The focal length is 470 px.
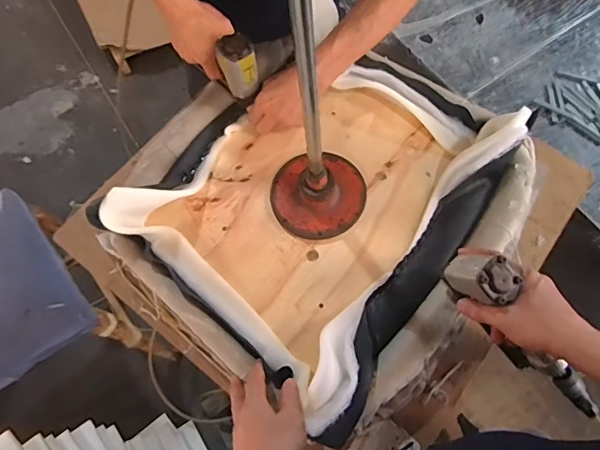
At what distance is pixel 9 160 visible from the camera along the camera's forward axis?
85.97 inches

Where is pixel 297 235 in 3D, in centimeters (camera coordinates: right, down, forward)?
(-0.3, 1.6, 70.8)

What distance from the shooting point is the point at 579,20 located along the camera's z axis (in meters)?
1.241

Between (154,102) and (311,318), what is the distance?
1919 millimetres

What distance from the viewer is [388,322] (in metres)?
0.638

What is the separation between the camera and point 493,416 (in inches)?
50.29

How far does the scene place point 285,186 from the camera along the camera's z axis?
73.2 centimetres

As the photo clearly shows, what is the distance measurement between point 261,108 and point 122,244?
29.1cm

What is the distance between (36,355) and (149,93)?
4.874 ft

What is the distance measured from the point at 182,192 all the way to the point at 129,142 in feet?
5.456

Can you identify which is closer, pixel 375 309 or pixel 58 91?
pixel 375 309

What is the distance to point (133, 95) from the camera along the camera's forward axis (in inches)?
88.67

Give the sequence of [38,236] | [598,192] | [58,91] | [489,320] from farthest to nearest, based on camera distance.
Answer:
[58,91] → [38,236] → [598,192] → [489,320]

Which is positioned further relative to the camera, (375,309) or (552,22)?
(552,22)

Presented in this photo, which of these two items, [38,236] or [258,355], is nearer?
[258,355]

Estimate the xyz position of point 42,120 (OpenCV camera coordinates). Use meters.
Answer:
(-1.190, -0.485, 2.233)

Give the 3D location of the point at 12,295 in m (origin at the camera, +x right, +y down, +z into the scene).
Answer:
(-0.666, 0.162, 1.130)

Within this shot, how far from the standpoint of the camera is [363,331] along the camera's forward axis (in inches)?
24.60

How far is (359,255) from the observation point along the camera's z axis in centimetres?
68.9

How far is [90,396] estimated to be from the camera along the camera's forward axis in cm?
198.7

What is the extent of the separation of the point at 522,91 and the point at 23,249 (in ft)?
4.273

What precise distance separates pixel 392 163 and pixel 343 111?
132mm

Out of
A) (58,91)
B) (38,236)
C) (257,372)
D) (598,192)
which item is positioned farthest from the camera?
(58,91)
